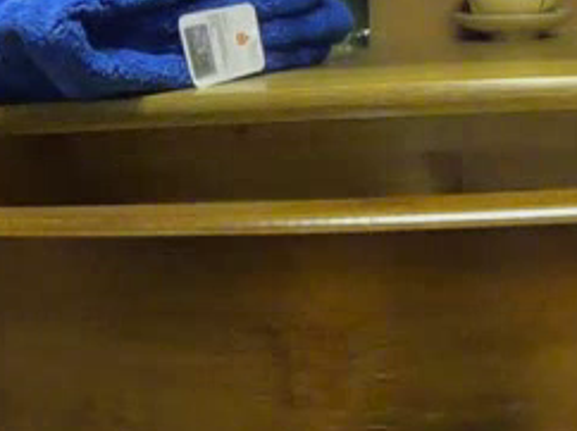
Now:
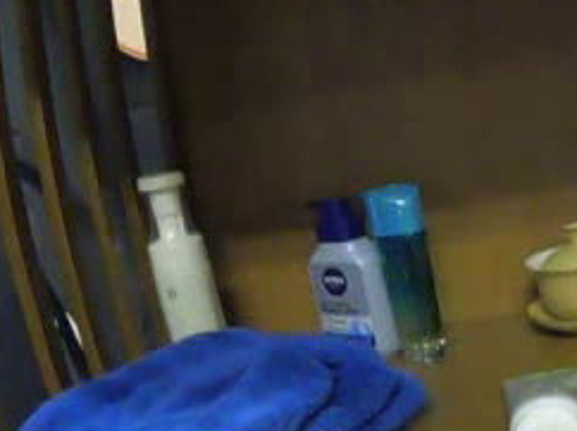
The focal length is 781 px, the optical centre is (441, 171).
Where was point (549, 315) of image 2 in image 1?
[475, 14]
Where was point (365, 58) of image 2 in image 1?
out of view
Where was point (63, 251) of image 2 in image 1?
out of view
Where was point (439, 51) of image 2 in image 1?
out of view
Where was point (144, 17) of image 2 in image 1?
out of view
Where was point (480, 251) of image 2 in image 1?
out of view
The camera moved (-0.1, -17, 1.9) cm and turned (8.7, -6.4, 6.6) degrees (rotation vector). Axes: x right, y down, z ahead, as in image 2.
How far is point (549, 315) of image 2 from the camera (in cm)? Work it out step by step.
Match in image 1: (475, 14)
Lens distortion: too large to triangulate
Depth ≈ 57.2 cm
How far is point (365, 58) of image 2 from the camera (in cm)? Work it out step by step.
Match in image 1: out of view, so can't triangulate
Depth ≈ 66.0 cm
